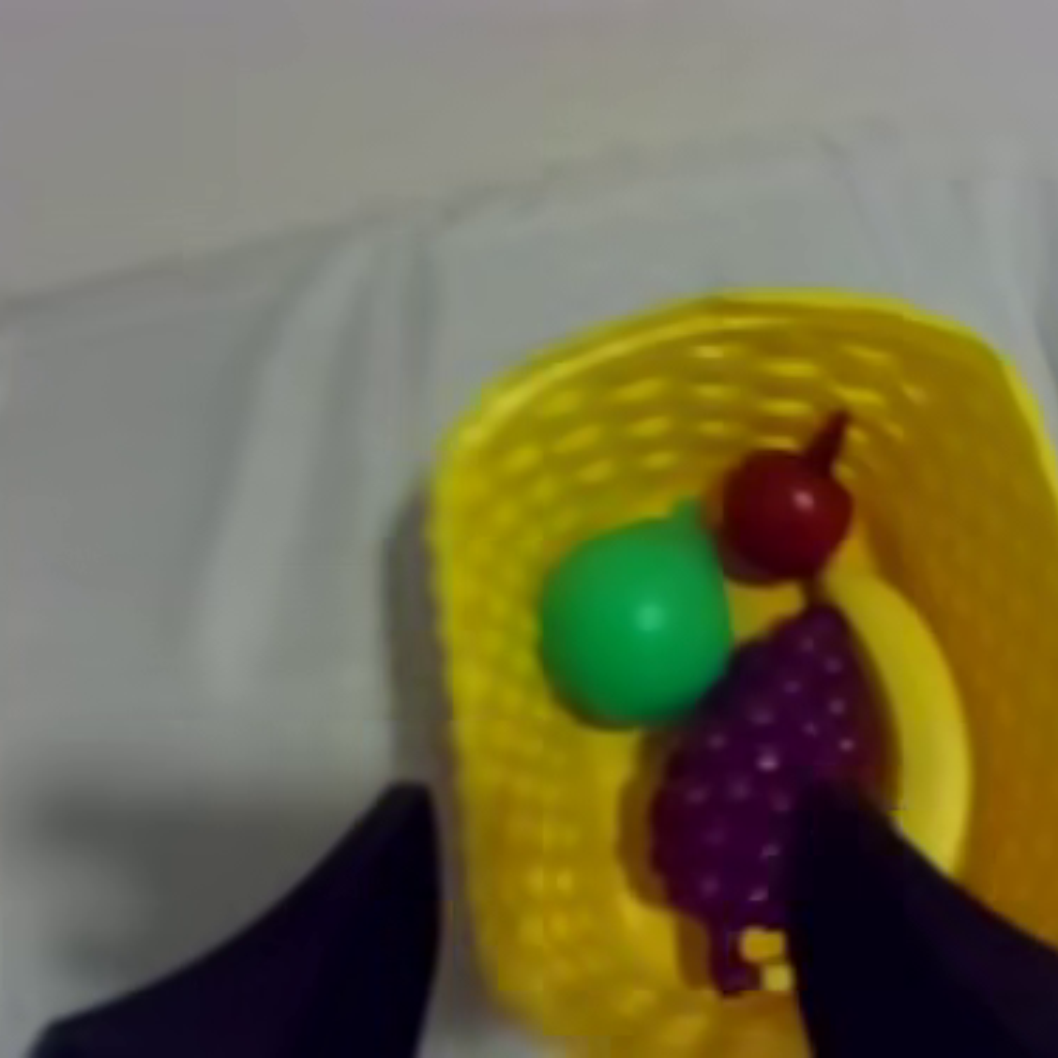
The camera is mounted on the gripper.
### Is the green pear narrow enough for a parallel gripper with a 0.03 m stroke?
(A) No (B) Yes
A

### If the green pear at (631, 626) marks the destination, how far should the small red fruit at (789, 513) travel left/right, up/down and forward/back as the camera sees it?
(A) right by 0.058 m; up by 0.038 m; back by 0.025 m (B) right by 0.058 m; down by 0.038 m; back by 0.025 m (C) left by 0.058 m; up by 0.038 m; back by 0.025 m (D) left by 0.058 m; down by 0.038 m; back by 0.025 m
D

